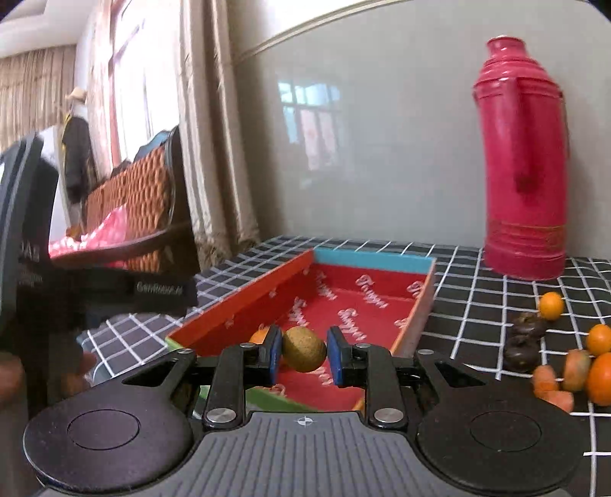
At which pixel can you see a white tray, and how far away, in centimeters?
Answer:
This image doesn't seem to have a white tray in it.
Does this frame include the tall red thermos? (Y/N)
Answer:
Y.
